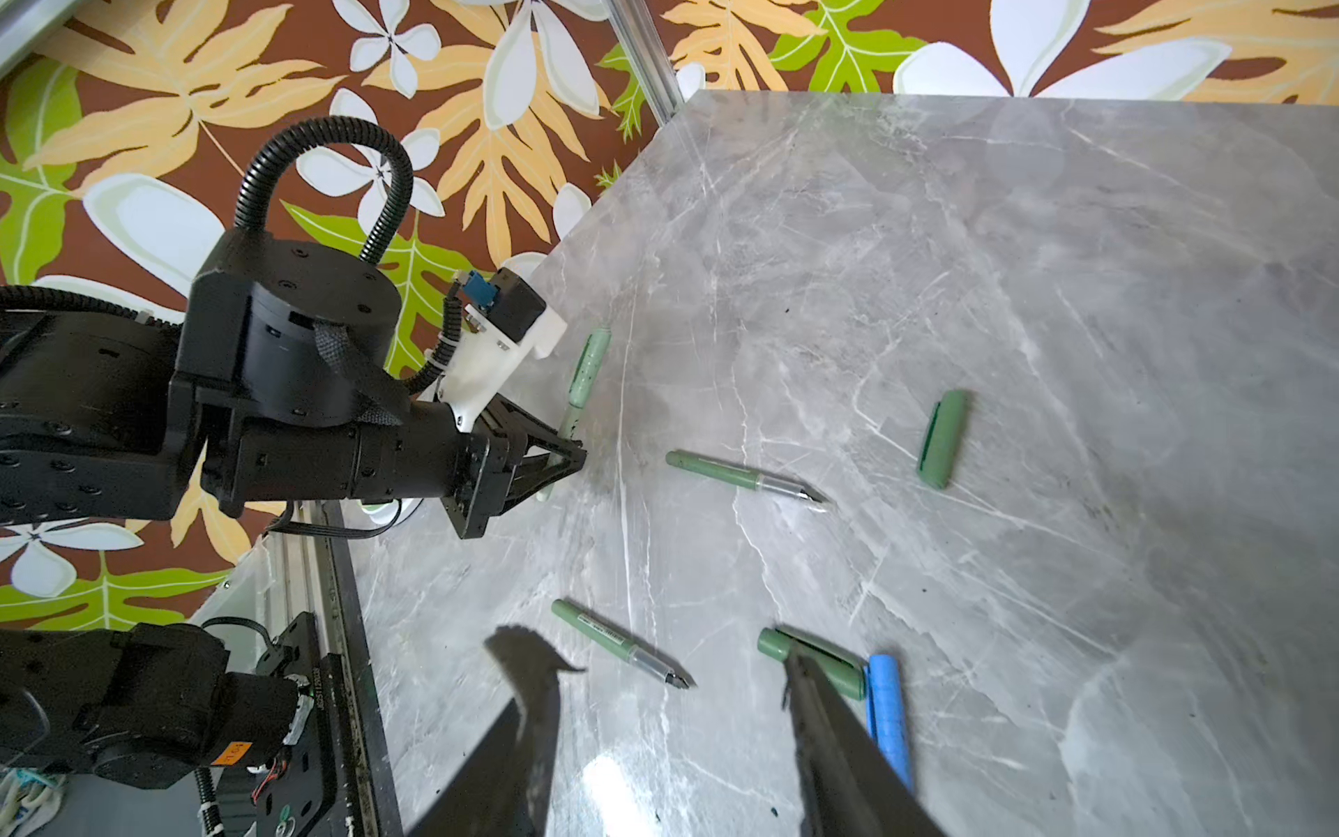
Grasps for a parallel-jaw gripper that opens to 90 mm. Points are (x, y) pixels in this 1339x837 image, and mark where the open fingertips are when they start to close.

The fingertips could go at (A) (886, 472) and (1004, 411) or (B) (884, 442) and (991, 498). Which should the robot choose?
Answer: B

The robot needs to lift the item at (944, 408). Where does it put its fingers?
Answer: [[924, 506], [960, 382]]

